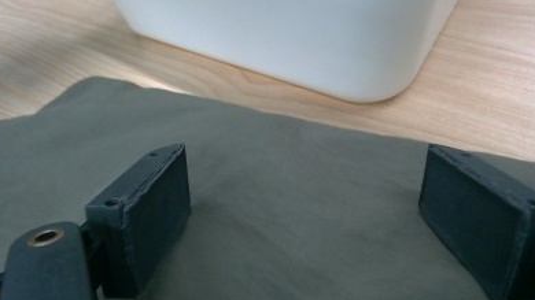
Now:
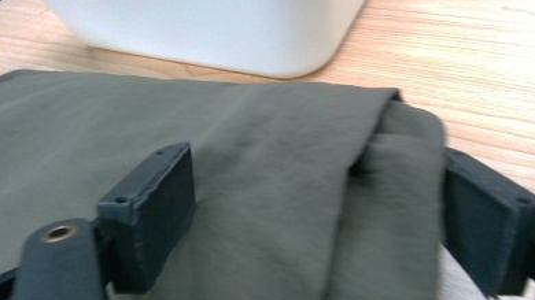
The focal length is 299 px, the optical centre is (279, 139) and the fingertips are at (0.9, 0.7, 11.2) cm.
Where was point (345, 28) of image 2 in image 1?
[425, 55]
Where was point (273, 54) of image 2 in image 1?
[345, 74]
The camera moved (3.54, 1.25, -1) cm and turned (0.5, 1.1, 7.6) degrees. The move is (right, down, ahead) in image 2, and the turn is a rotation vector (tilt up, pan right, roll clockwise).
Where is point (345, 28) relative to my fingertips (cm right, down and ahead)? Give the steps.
Match in image 1: (425, 55)
Lens distortion: small
Without the rotation = (425, 55) rotated by (-0.5, -1.1, -7.6) degrees = (406, 41)
Shift in x = 406 - 345 = 61 px
Pixels from centre = 406 - 279 = 127 px
Depth = (focal length * move right - pixels from centre * move ahead) / shift = (299 * 3.54 - 127 * (-1)) / 61 = (1058.46 - (-127)) / 61 = 1185.46 / 61 = 19.4 cm
Right of the camera = (x - centre x) * depth / focal length = (345 - 279) * 19.4 / 299 = 4.3 cm
Down from the camera = (y - centre y) * depth / focal length = (28 - 139) * 19.4 / 299 = -7.2 cm
From the fingertips = (right, down, depth) - fingertips = (4.3, -7.2, 19.4) - (0.9, 0.7, 11.2) = (3.4, -7.9, 8.2) cm
Between the fingers? no
